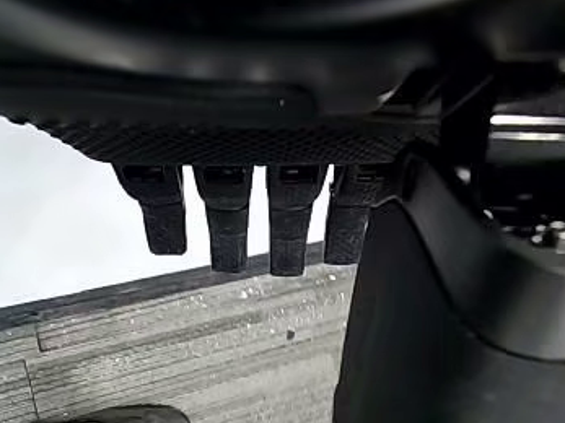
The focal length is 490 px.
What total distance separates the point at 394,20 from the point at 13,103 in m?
0.05

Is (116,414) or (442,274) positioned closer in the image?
(442,274)

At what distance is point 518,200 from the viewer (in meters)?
0.07

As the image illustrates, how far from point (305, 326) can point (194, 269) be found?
158 millimetres

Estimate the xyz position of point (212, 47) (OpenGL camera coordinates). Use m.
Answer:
(-0.008, 0.018, -0.056)

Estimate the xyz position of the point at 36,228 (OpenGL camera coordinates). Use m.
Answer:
(-0.228, -0.016, -0.454)

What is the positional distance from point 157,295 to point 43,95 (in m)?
0.53

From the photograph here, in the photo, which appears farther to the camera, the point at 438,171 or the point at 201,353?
the point at 201,353

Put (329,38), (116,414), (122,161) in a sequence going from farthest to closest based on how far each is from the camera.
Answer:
(116,414) → (122,161) → (329,38)

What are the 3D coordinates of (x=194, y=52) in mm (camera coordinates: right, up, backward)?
(-10, 17, -57)

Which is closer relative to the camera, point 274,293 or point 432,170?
point 432,170

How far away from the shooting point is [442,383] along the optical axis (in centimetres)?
6.0

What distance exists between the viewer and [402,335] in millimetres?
63

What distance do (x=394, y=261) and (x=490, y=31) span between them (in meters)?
0.03

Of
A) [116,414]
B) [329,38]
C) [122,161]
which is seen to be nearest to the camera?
[329,38]

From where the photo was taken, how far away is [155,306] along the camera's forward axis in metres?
0.56

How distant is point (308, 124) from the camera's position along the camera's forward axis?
0.07m

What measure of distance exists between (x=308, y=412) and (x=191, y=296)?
202 millimetres

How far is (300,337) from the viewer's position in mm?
608

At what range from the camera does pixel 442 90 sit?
0.07 m

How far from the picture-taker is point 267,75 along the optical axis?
2.36 inches

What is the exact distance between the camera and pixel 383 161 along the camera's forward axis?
0.09m
